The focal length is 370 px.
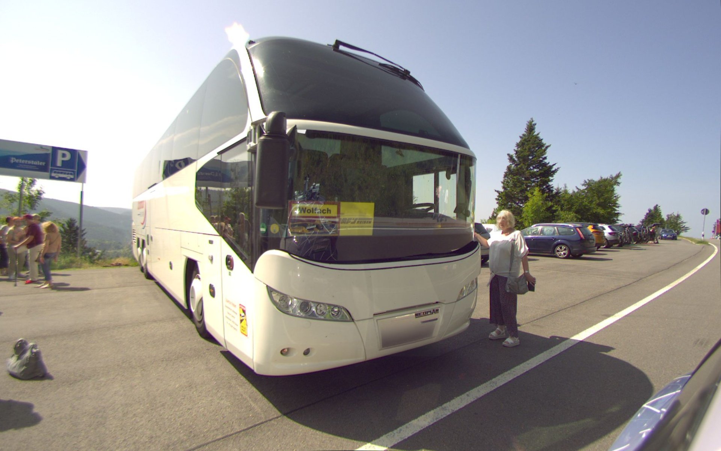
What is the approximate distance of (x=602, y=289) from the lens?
339 inches

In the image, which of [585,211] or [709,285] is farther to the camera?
[585,211]

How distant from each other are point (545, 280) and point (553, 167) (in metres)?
29.9

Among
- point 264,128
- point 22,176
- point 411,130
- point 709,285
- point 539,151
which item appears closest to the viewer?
point 264,128

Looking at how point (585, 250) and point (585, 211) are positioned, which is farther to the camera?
point (585, 211)

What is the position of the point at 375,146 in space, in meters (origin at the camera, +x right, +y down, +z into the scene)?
(0.16, -0.58, 2.97)

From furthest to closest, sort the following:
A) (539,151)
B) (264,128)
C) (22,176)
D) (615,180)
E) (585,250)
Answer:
(615,180)
(539,151)
(585,250)
(22,176)
(264,128)

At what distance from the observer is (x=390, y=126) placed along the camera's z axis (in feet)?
10.3

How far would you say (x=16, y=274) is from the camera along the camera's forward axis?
8.61 m

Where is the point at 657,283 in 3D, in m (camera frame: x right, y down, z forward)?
(7.65, 1.52, 9.44)

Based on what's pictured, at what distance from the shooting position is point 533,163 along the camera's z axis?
35582mm

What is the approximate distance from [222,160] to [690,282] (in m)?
11.9

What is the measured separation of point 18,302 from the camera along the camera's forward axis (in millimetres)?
6876

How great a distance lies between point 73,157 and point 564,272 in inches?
705

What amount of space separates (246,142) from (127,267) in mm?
10575

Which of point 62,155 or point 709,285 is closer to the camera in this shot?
point 709,285

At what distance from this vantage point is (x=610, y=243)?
24.1m

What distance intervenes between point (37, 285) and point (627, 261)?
19456mm

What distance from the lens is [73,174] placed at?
14.2 metres

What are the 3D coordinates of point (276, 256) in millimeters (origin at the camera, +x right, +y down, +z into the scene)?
(-586, 250, 2781)

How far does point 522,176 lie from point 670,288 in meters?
28.5

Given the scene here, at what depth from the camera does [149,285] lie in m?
9.00

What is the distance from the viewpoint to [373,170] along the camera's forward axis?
5020mm
